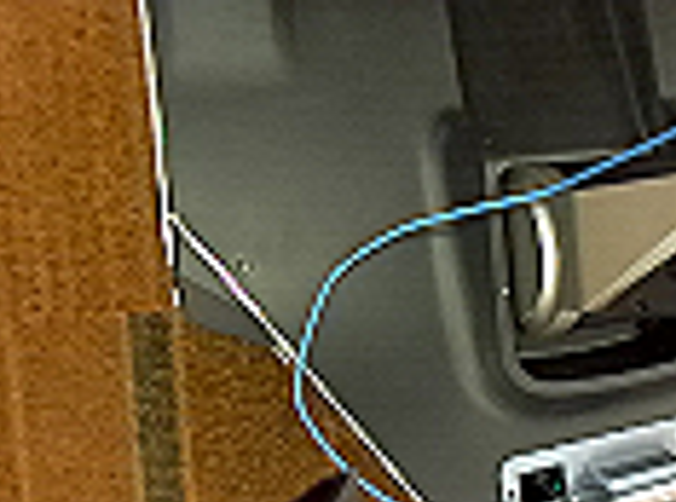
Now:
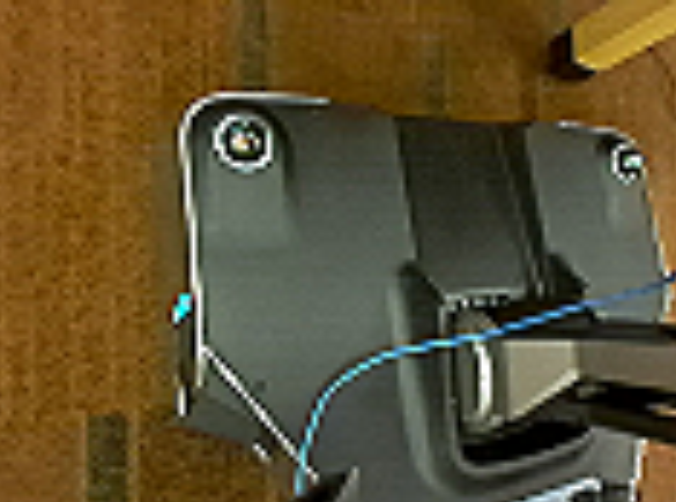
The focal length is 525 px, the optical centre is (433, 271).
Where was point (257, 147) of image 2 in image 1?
out of view
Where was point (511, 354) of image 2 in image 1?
[581, 210]
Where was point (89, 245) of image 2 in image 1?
[113, 129]
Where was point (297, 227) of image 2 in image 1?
[292, 60]
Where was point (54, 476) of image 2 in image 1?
[101, 374]
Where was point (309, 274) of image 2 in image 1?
[308, 122]
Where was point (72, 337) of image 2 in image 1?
[104, 232]
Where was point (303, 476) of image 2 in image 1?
[300, 382]
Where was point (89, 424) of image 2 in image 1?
[130, 325]
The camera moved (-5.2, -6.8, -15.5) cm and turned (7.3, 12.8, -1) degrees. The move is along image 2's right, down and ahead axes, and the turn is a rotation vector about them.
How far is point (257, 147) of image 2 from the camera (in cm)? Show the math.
Same point in image 1: out of view, so can't triangulate
Estimated depth ≈ 52.4 cm
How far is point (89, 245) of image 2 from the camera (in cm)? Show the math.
Same point in image 1: (113, 129)
Lens distortion: small
Corrected for the turn = (113, 129) rotated by (-7.3, -12.8, 1) degrees = (-60, 172)
Disparity in x = -60 - 89 = -149 px
Pixels from centre = -60 - 433 = -493 px
Depth = (focal length · move right - pixels from centre · move ahead) / disparity = (525 · (-5.2) - (-493) · (-15.5)) / (-149) = (-2730 - 7641.5) / (-149) = -10371.5 / (-149) = 69.6 cm
